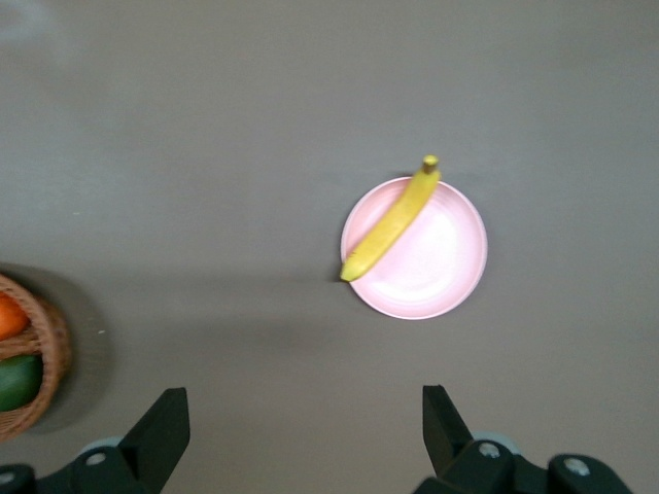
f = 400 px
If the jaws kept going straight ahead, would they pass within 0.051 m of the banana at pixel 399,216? No.
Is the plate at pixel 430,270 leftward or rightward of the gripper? Right.
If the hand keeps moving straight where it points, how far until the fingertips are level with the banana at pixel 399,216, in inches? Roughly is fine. 14 in.
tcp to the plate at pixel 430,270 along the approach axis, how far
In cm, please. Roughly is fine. 40 cm.
